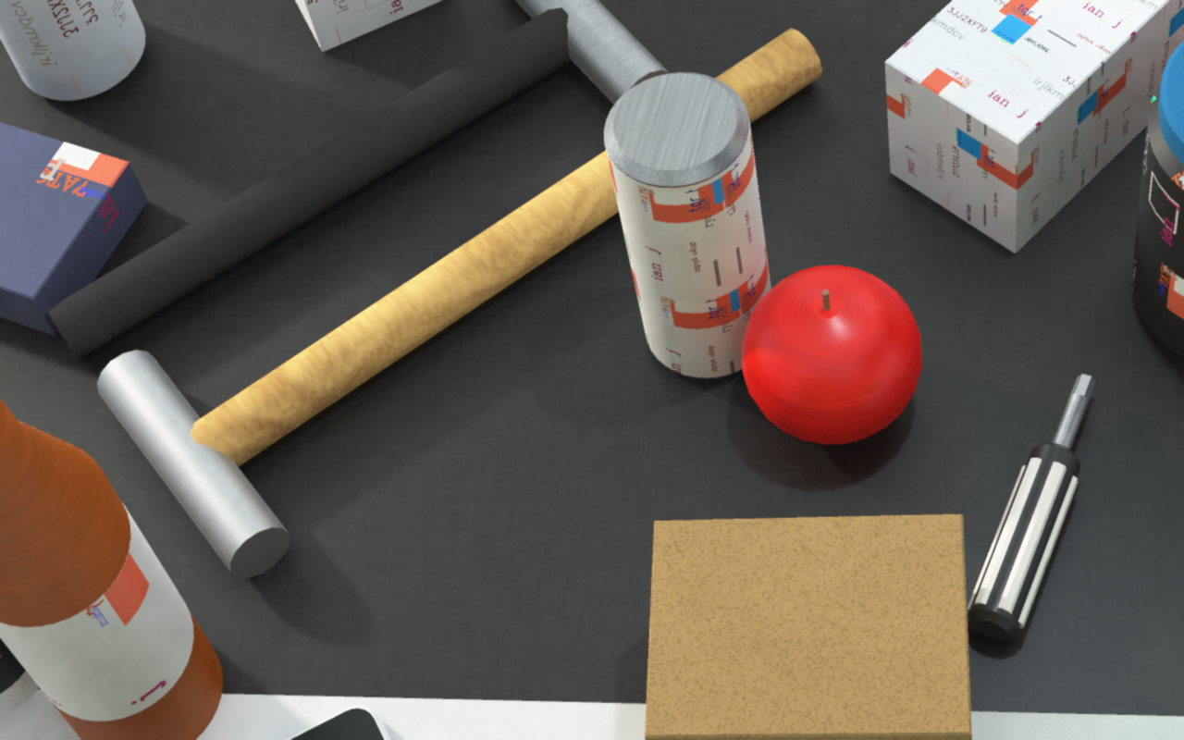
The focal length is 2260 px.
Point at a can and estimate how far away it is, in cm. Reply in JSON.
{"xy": [689, 217], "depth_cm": 82.0}
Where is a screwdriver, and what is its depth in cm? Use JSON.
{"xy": [1029, 527], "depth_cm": 83.3}
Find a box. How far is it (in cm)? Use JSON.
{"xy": [808, 629], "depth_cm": 77.2}
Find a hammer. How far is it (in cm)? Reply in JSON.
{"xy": [375, 339], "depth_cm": 91.9}
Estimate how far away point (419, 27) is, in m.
1.042
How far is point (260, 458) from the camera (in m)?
0.923
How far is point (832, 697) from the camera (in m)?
0.757
